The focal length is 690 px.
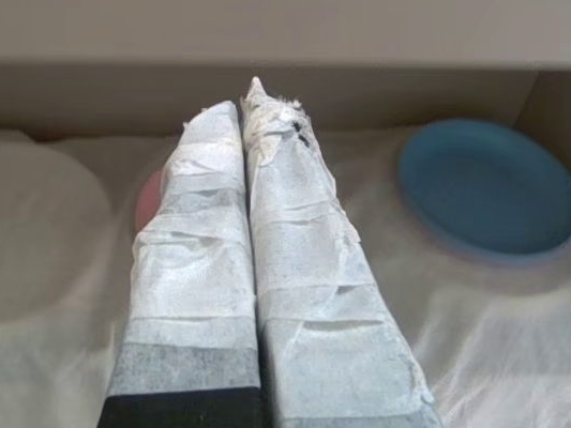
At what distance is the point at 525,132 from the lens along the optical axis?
2.998ft

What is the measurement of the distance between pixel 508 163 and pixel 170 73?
399 mm

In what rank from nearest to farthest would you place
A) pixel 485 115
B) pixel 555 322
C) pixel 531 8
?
pixel 531 8 → pixel 555 322 → pixel 485 115

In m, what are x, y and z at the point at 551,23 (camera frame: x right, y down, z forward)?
(0.145, -0.106, 0.396)

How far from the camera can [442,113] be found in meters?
0.905

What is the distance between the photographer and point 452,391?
28.60 inches

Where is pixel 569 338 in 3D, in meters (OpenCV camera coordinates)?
(0.274, 0.121, 0.734)

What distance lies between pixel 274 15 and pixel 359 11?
0.046 meters

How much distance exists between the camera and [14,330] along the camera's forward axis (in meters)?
0.611

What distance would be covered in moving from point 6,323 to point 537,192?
0.570m

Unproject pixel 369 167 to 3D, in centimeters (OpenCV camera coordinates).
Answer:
(9.0, -5.3, 79.4)

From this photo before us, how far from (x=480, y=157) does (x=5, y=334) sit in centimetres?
54.8

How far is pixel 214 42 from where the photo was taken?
0.371 meters

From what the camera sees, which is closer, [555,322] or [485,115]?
[555,322]

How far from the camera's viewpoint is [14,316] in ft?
2.018

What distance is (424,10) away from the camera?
0.375 m

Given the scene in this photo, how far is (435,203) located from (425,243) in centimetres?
4.8

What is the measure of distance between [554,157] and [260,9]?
545mm

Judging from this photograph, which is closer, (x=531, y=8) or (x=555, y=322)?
(x=531, y=8)

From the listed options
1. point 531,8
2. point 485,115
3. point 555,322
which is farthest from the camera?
point 485,115

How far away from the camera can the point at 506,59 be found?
1.355ft

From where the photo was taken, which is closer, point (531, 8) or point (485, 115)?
point (531, 8)

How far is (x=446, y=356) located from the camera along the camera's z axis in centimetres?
70.5
